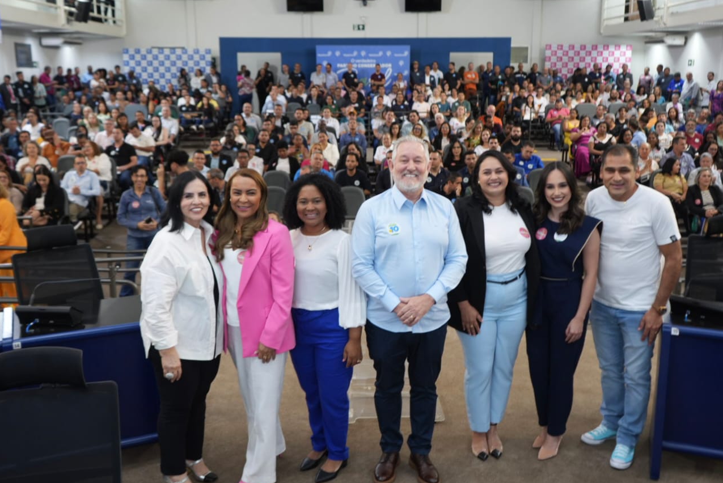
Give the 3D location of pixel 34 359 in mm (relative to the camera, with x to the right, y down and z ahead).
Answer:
(-1082, 389, 2152)

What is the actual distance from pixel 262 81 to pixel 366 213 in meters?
14.2

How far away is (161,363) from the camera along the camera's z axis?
284 centimetres

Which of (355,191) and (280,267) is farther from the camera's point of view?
(355,191)

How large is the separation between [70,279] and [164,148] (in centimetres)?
783

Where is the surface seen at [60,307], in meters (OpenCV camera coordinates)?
(-1.49, 0.33, 3.20)

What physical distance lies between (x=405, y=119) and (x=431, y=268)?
9622mm

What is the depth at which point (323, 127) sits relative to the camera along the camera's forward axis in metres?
10.3

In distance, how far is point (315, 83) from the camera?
51.3 feet

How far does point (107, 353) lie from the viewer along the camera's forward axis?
10.5 ft

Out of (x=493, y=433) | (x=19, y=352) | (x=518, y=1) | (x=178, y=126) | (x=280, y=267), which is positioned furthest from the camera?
(x=518, y=1)

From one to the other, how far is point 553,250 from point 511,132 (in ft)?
19.2

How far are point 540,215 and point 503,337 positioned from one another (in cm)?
63

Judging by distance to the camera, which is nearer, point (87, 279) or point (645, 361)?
point (645, 361)

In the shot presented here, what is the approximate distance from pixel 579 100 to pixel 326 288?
12.9m

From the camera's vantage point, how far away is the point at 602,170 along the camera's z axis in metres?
3.08

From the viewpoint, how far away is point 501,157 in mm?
3065

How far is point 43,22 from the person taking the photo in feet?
44.5

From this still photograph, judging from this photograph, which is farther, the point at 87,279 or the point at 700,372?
the point at 87,279

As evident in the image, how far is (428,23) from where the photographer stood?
17.7m

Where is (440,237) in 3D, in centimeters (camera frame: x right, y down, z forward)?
(36, -2, 288)

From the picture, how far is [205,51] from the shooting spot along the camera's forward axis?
1774cm

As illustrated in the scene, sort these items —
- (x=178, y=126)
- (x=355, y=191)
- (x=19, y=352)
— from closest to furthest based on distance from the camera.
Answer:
(x=19, y=352), (x=355, y=191), (x=178, y=126)
